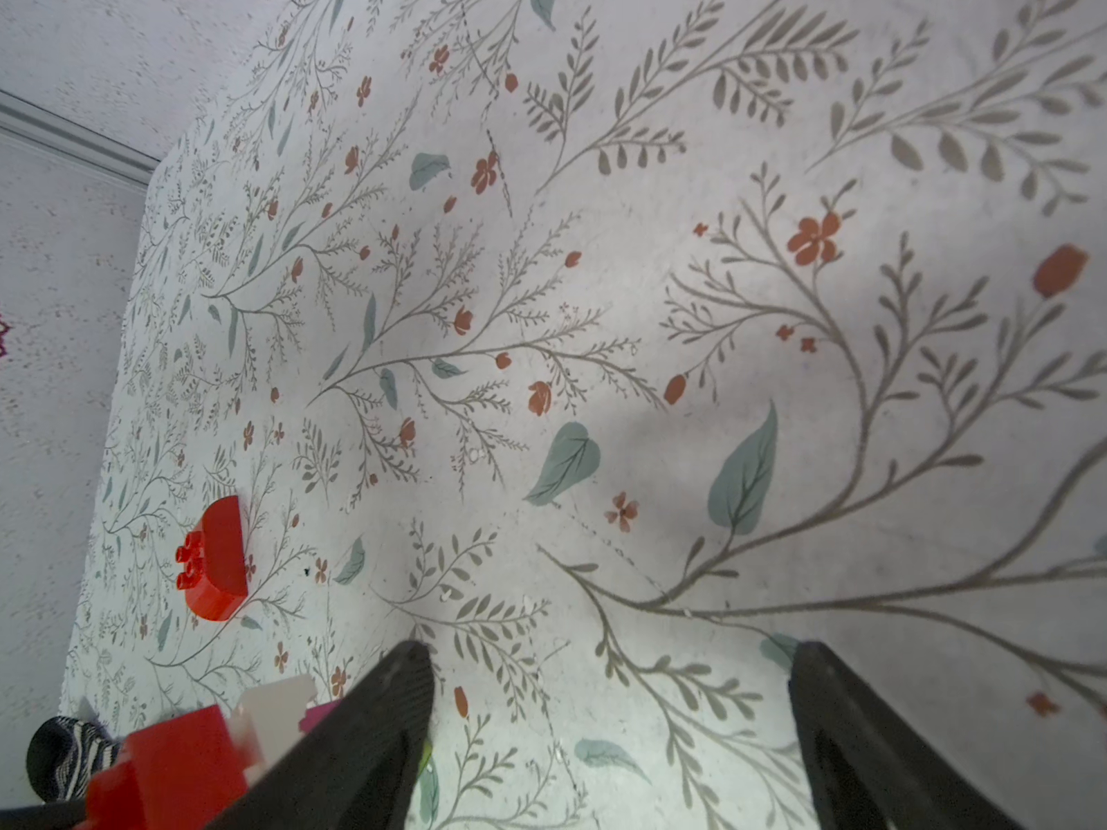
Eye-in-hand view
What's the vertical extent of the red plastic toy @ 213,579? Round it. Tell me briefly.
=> As it sits, the red plastic toy @ 213,579 is 2 cm tall.
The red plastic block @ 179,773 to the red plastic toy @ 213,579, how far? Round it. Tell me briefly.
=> Straight-line distance, the red plastic block @ 179,773 to the red plastic toy @ 213,579: 17 cm.
